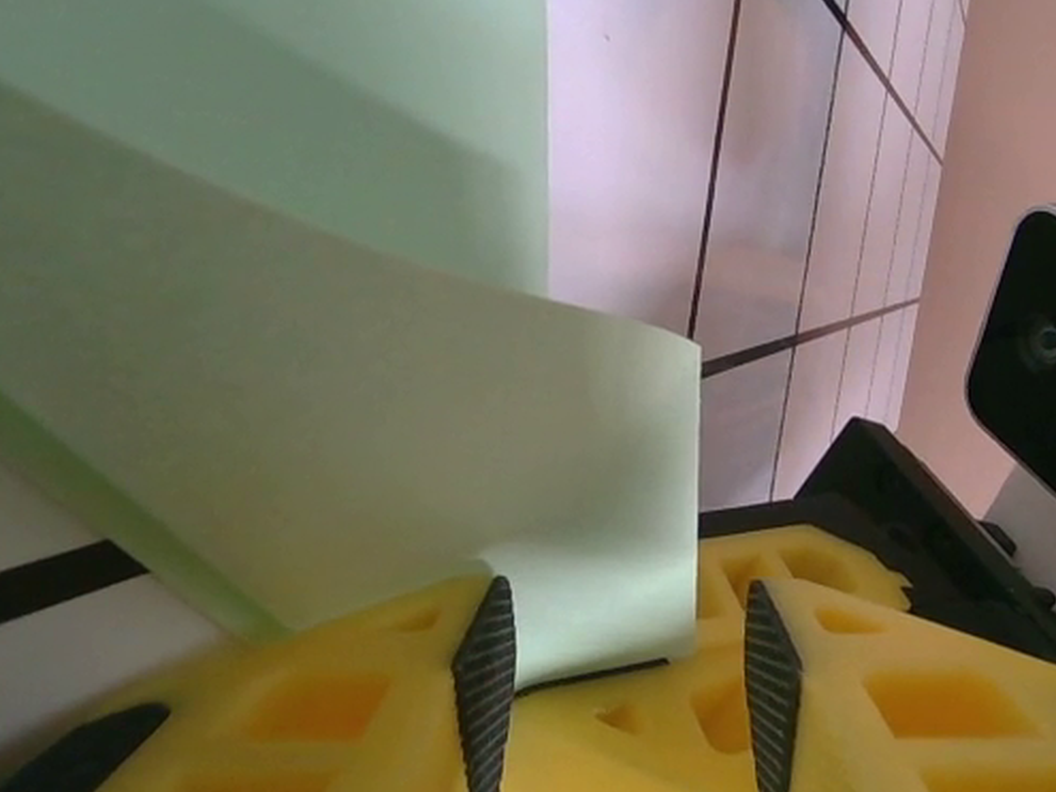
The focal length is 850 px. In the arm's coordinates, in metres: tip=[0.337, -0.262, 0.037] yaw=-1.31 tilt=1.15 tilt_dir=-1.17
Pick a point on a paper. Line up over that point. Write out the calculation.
Paper: pixel (318, 425)
Going straight down, the gripper lands at: (427, 553)
Gap right in the picture ≈ -0.018 m
Gap up in the picture ≈ 0.028 m
Picture right, in the arm's axes = (cos(yaw), sin(yaw)) = (cos(-1.31), sin(-1.31)) = (0.258, -0.966)
Picture up, in the arm's axes = (-sin(yaw), cos(yaw)) = (0.966, 0.258)
Move = gap right × picture right + gap up × picture up = -0.018 × (0.258, -0.966) + 0.028 × (0.966, 0.258) = (0.022, 0.025) m
Target = tip + move = (0.337, -0.262) + (0.022, 0.025) = (0.359, -0.237) m
Distance to move = √(0.022² + 0.025²) = 0.033 m
Lined up before moving (within 0.02 m)? 0.033 ≥ 0.02, so no
